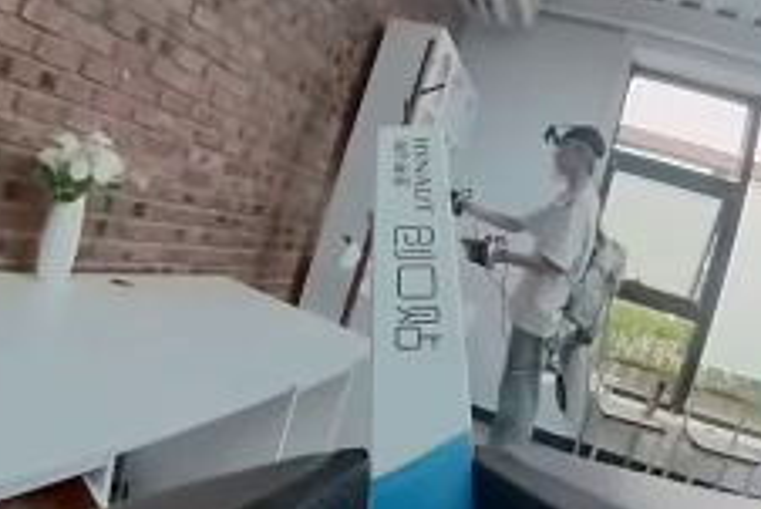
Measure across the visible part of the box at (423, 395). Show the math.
Physical span ≈ 2.0 cm
Edges: (372, 399), (467, 393)
Span in pixels = √((467 − 372)² + (399 − 393)²) = 95 px
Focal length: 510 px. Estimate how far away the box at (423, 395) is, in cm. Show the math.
Distance from the camera = focal length × physical span / span in pixels = 510 × 2.0 / 95 = 10.7 cm
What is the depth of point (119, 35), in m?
1.024
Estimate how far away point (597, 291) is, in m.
2.320
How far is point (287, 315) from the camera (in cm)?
141.1
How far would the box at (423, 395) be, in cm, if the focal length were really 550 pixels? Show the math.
Distance from the camera = focal length × physical span / span in pixels = 550 × 2.0 / 95 = 11.6 cm
